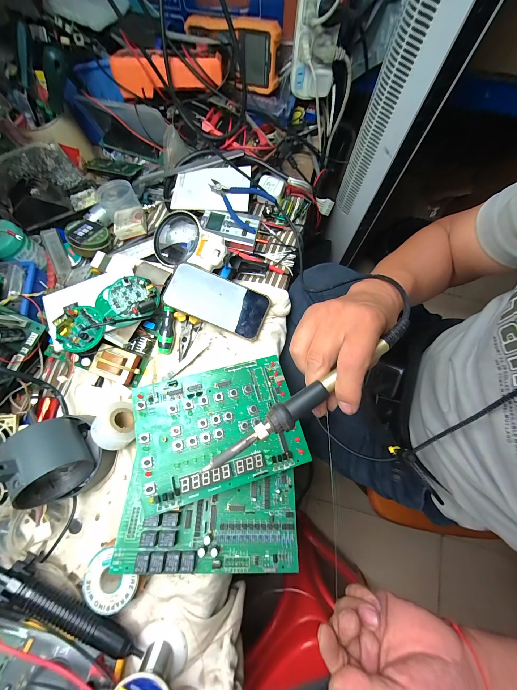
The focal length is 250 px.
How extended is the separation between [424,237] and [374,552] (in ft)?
3.478

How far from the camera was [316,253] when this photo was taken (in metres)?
0.820

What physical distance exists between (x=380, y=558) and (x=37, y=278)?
4.153 feet

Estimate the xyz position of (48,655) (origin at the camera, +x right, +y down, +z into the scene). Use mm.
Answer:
(-234, 347, 275)

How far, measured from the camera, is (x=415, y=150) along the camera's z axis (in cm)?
53.2

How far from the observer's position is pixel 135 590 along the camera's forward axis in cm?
30.2

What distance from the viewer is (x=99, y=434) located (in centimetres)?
32.9

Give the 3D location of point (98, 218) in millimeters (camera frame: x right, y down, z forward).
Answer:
(-296, -233, 456)

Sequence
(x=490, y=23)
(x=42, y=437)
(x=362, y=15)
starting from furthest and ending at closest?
(x=362, y=15)
(x=490, y=23)
(x=42, y=437)

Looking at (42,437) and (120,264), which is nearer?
(42,437)

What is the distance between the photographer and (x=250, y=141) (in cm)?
47.1

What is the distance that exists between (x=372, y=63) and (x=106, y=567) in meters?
1.001

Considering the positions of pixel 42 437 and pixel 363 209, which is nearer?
pixel 42 437

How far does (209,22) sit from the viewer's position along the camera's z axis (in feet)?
1.296

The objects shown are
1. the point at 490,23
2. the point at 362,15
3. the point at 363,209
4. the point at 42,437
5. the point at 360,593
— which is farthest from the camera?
the point at 363,209

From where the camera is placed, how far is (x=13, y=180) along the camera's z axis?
17.23 inches

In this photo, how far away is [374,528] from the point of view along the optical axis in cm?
91.3

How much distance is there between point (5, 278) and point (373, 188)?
78.4 centimetres

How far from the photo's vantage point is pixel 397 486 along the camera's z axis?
43.2 cm

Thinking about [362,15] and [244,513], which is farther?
[362,15]

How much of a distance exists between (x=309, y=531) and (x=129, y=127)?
1.147 metres

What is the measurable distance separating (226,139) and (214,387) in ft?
1.450

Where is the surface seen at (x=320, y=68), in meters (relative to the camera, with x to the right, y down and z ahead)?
(0.109, -0.484, 0.431)
